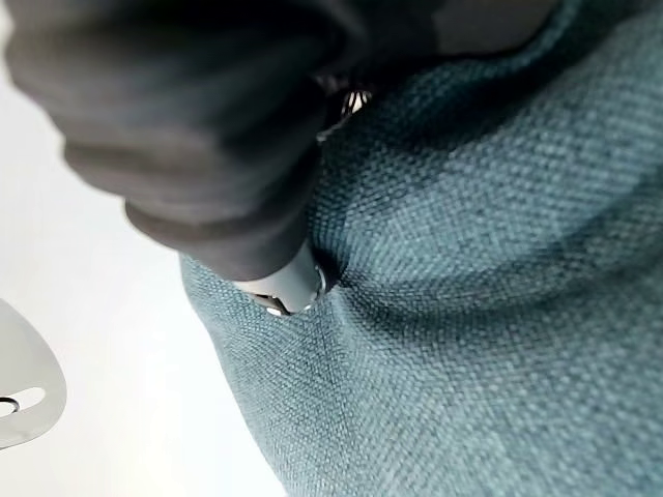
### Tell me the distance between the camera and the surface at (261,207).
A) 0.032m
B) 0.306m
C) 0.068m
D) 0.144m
C

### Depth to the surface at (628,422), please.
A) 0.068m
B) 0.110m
A

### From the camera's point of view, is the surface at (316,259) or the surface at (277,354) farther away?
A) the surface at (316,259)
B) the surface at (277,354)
B

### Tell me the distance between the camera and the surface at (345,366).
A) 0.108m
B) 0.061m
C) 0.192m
A

